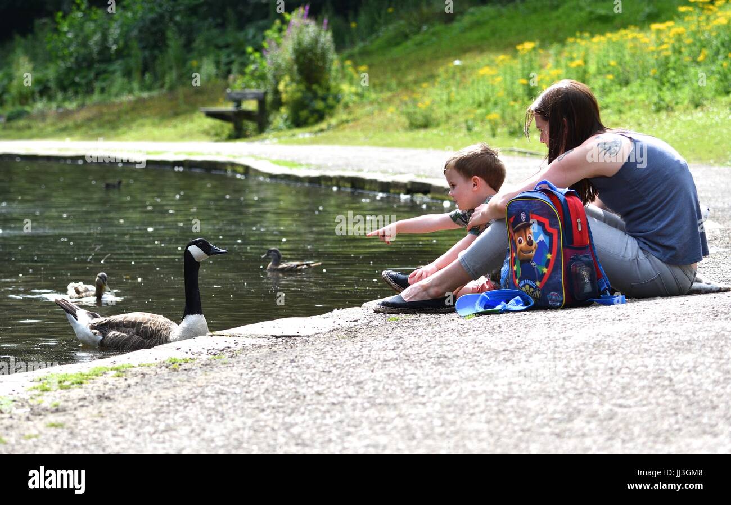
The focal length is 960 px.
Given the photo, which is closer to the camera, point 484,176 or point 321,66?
point 484,176

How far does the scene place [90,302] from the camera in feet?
25.3

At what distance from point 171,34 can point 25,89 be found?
568 centimetres

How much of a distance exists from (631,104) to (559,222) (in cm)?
1377

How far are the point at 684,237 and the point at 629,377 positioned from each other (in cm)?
163

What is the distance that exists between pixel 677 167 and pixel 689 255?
1.55ft

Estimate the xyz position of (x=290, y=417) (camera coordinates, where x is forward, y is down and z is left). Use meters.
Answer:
(3.52, 0.61, 0.28)

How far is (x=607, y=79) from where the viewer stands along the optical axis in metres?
19.0

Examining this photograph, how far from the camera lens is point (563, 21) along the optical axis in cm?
2533

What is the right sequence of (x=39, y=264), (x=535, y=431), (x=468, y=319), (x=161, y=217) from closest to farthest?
(x=535, y=431), (x=468, y=319), (x=39, y=264), (x=161, y=217)

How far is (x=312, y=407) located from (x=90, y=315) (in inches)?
144

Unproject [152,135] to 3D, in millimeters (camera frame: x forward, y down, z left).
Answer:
(25516, -3114, 5681)

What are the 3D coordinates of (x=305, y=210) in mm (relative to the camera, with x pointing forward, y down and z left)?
(12977, -576, 821)

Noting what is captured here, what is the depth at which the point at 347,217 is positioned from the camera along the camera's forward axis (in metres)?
12.2

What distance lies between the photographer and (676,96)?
17.4 metres

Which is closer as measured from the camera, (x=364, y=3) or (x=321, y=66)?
(x=321, y=66)

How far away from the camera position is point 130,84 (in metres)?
32.6

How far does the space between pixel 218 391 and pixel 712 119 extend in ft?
44.8

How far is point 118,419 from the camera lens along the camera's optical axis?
3.63 m

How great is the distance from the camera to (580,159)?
4957mm

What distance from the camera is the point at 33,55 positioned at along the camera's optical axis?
38.0 metres

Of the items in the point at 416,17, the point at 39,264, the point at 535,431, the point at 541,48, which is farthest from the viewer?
the point at 416,17

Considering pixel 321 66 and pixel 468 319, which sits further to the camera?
pixel 321 66
